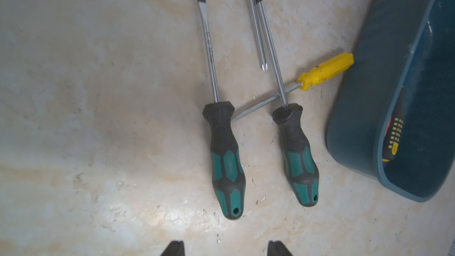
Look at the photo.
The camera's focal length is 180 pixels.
I want to know the distance between the gripper fingertips and the green cross-head twin located at [297, 153].
[A] 118 mm
[B] 174 mm
[A]
From the fingertips, how would one move along the gripper's axes to arrive at the slimmer yellow screwdriver located at [323, 70]?
[A] 107 mm left, then 69 mm up, then 135 mm forward
[B] 107 mm right, then 69 mm down, then 135 mm forward
[C] 107 mm right, then 69 mm up, then 135 mm forward
[D] 107 mm left, then 69 mm down, then 135 mm forward
[C]
Approach-axis distance from fingertips to the green flat-blade screwdriver located at [225, 155], please.
[A] 65 mm
[B] 95 mm
[A]
how far left-right is the green flat-blade screwdriver located at [225, 155] relative to the hand
4 mm right.
In the picture from the camera on the wrist, what's the up/down difference between the green flat-blade screwdriver located at [225, 155] and the gripper's direction line?
14 mm up.
